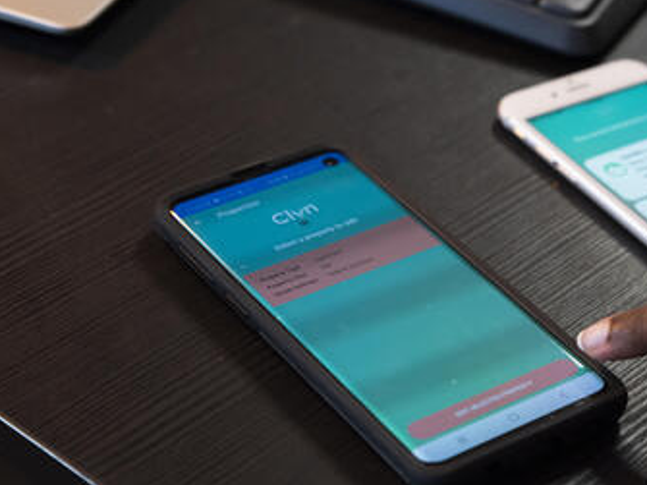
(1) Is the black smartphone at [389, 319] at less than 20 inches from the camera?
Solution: No
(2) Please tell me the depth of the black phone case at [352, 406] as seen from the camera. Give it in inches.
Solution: 23.7 inches
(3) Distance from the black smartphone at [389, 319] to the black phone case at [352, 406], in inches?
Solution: 1.7 inches
